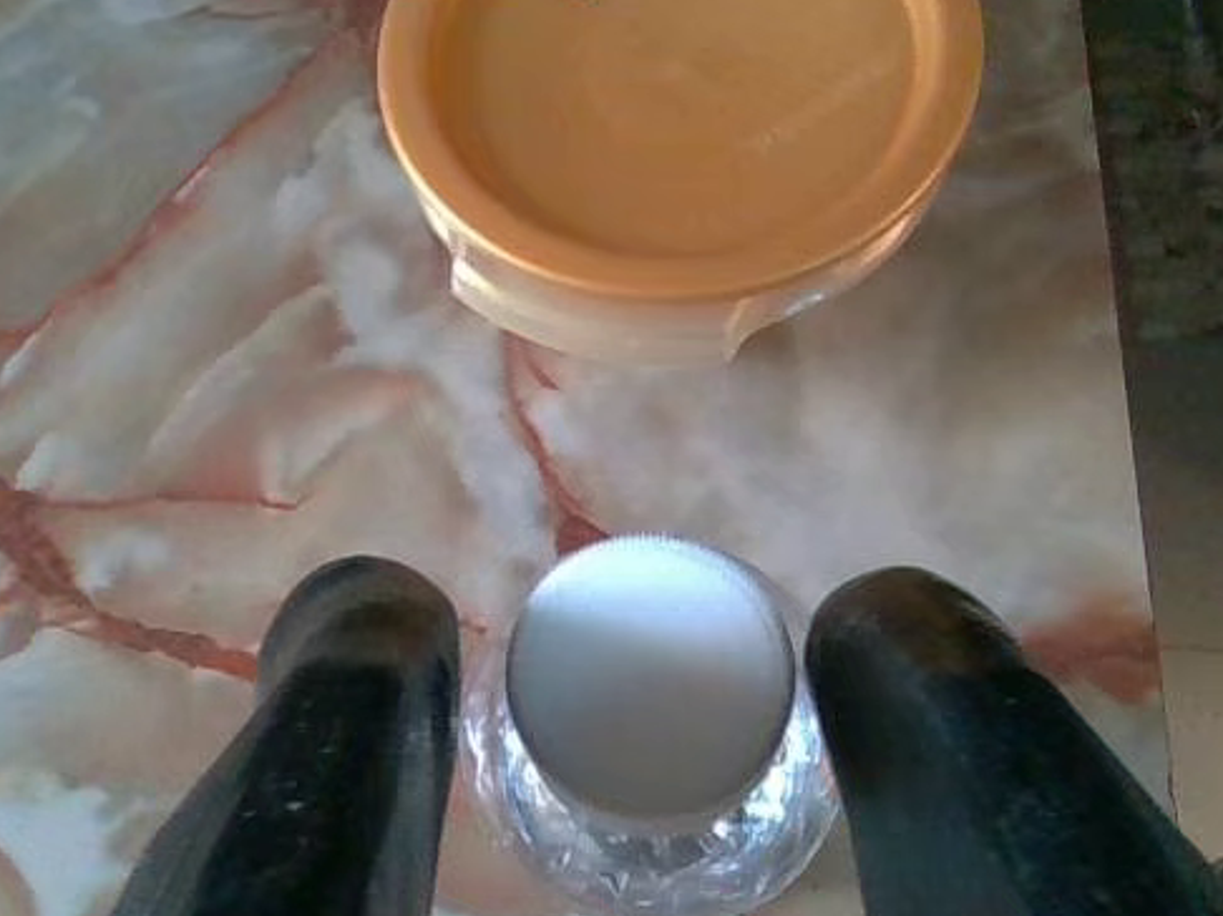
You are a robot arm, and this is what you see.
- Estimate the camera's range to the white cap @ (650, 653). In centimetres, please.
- 10.1cm.
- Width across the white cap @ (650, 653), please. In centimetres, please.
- 2.8cm.
